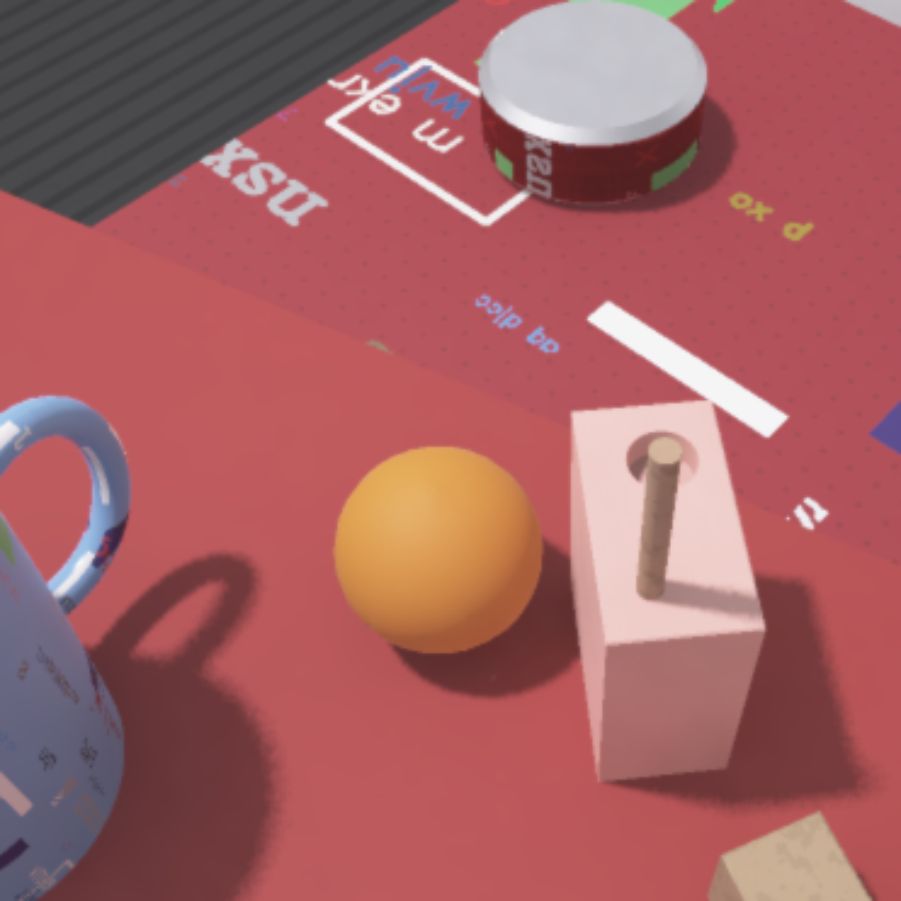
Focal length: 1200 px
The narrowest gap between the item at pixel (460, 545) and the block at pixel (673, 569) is 0.3 in.
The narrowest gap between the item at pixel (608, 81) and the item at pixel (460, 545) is 5.7 in.
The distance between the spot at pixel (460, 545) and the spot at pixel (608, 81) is 8.5 in.
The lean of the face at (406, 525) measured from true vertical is 67°.
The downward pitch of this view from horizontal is 52°.
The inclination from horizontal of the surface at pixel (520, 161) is 90°.
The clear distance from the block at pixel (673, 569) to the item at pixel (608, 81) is 6.2 in.
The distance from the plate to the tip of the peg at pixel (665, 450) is 2.0 in.
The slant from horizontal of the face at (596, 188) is 90°.
